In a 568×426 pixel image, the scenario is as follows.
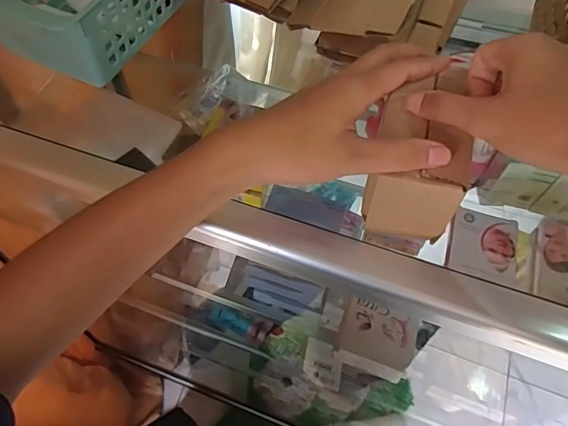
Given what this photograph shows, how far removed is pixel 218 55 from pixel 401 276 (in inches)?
20.49

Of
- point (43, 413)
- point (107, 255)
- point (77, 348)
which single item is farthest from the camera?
point (77, 348)

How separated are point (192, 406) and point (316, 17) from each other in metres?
1.066

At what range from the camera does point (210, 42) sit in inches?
31.13

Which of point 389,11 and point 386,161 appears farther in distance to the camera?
point 389,11

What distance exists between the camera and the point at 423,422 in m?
1.195

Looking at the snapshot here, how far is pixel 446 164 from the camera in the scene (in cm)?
27.1

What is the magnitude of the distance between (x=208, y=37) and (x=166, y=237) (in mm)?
600

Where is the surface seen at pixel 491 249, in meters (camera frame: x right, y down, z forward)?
(0.233, 0.038, 0.555)

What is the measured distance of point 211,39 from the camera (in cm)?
79.0

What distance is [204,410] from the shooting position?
1193 mm

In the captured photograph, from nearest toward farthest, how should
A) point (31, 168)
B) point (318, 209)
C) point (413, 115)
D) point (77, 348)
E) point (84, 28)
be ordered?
point (413, 115)
point (84, 28)
point (318, 209)
point (31, 168)
point (77, 348)

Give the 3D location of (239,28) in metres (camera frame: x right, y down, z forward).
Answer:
(-0.154, -0.637, 1.520)

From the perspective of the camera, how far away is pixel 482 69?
0.932 feet

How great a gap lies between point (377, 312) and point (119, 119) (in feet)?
1.679

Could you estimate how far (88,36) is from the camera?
33.8cm

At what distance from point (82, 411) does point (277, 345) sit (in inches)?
19.43

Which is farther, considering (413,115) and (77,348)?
(77,348)

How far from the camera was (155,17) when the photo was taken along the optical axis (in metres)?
0.417

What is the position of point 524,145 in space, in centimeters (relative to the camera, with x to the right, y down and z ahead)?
(11.4, -3.4, 22.9)

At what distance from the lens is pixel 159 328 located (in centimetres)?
111.8

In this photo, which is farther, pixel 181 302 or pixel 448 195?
pixel 181 302

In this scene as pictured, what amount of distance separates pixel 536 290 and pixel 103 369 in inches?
36.77
